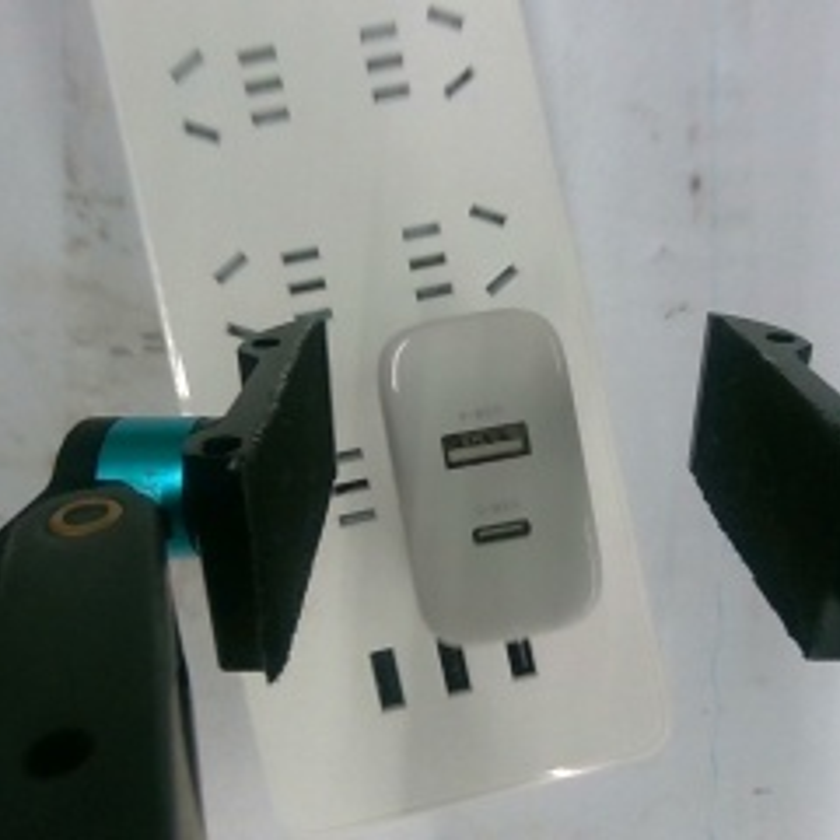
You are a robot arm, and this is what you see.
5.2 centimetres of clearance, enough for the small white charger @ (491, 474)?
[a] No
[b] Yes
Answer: b
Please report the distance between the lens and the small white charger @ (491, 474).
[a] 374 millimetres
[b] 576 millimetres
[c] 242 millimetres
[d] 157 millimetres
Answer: d
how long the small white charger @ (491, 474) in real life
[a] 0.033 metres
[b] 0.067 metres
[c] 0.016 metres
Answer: b
